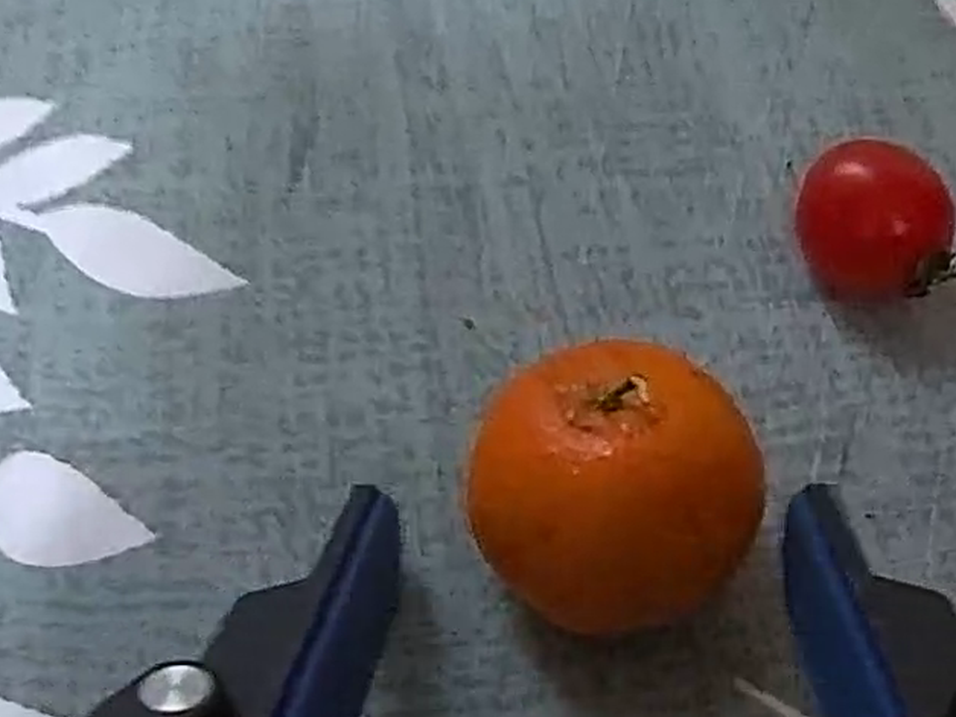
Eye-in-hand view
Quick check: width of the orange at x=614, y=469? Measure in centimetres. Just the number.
4
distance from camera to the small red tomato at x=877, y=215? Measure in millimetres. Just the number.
155
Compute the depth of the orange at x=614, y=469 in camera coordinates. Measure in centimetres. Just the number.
11
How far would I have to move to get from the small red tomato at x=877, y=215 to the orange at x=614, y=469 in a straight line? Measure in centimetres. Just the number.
7
